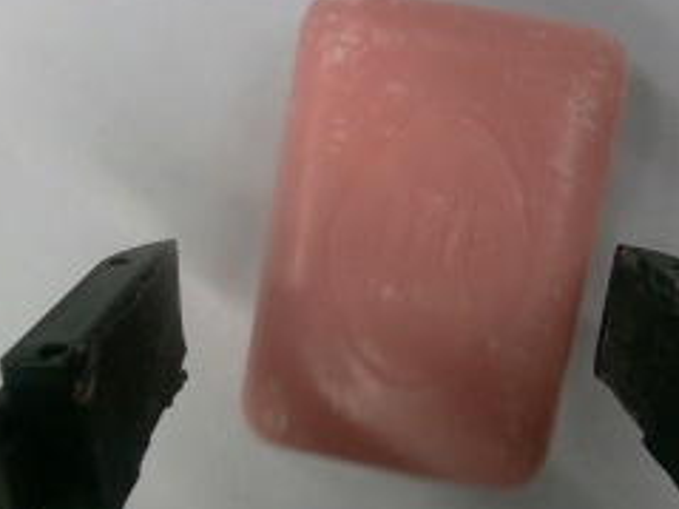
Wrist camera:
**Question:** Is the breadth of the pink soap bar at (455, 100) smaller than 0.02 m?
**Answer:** No

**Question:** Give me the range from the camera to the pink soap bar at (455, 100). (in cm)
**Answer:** 9.3 cm

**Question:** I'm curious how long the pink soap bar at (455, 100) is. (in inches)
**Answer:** 2.9 in

